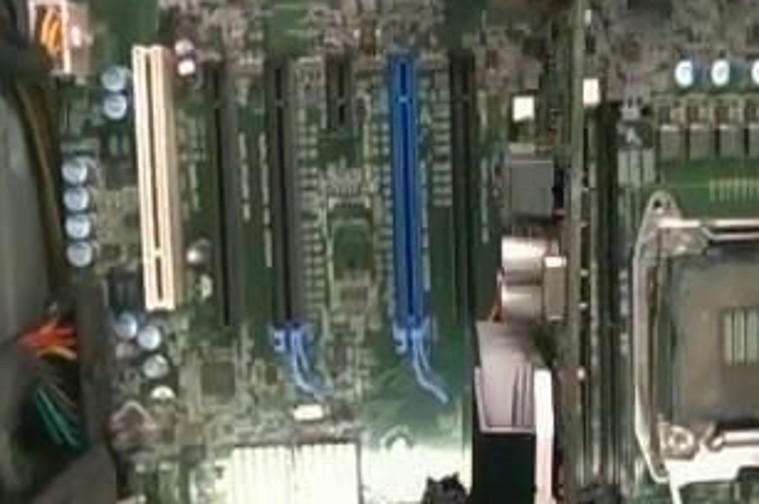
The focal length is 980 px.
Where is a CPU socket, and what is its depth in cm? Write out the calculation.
Location: (745, 361)
Opposite edges: (740, 218), (748, 460)
Span in pixels = sqrt((748 - 740)^2 + (460 - 218)^2) = 242 px
True span ≈ 8.5 cm
Depth = focal length * true span / span in pixels = 980 * 8.5 / 242 = 34.4 cm
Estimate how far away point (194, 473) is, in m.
0.336
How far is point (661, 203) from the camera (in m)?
0.338
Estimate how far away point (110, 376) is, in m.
0.325
